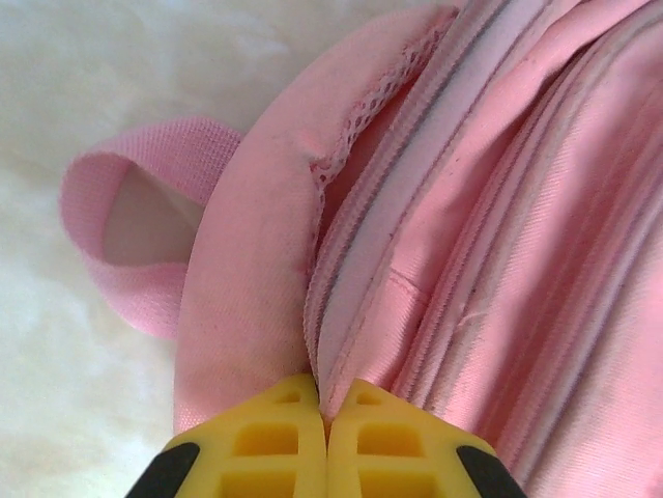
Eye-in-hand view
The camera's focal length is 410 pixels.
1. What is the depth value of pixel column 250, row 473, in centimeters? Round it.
6 cm.
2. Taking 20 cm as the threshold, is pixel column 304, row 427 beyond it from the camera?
Nope.
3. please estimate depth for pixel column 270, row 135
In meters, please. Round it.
0.10 m.
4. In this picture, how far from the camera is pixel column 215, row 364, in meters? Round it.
0.10 m.
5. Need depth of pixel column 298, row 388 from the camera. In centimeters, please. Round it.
9 cm.
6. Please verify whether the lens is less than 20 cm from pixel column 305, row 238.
Yep.
